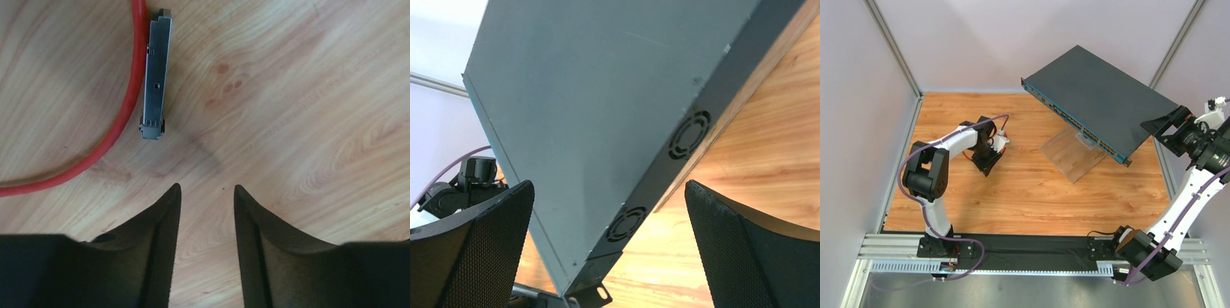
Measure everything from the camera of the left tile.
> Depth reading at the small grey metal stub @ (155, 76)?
Close to 10.2 centimetres.
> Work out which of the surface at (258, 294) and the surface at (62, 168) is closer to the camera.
The surface at (258, 294) is in front.
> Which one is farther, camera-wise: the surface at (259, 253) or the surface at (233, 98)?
The farther one is the surface at (233, 98).
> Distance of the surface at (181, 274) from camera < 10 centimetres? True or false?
false
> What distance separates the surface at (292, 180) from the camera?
I'd say 17.6 centimetres.
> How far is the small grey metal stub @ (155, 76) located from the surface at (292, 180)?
My estimate is 12.0 centimetres.
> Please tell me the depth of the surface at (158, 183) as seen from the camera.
Depth: 16.4 centimetres.
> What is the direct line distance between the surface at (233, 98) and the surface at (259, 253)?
Best guess: 7.9 centimetres.
